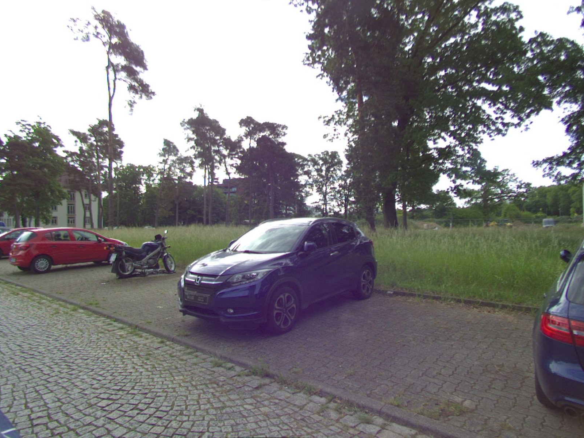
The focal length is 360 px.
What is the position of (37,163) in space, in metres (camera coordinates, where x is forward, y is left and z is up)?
(54.18, 39.60, 8.45)

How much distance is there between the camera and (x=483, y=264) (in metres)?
8.25

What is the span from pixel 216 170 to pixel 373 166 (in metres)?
43.8

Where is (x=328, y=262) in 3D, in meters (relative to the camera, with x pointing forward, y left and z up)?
(5.94, -0.59, -0.68)

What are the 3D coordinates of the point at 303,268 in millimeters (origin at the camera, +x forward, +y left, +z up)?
(5372, -164, -708)

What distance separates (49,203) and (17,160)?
44.6ft

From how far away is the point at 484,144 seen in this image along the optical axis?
87.5 ft

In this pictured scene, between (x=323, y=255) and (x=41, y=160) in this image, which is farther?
(x=41, y=160)

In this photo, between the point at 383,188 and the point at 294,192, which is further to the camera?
the point at 294,192

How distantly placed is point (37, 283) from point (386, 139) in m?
21.6

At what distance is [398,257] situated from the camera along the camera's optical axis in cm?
910

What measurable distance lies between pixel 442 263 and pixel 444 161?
872 inches

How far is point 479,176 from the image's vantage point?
93.5 ft

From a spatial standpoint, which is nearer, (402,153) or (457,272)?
(457,272)

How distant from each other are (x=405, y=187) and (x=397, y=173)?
4.29ft

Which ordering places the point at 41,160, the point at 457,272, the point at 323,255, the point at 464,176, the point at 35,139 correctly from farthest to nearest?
the point at 35,139
the point at 41,160
the point at 464,176
the point at 457,272
the point at 323,255

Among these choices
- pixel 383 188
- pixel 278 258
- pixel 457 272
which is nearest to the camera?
pixel 278 258

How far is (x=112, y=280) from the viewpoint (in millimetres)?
9832

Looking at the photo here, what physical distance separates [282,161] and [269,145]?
27.5 feet

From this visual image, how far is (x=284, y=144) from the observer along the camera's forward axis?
62.4 meters

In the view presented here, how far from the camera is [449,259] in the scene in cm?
845

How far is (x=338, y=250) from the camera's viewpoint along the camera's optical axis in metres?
6.40

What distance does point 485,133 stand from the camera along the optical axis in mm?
29707
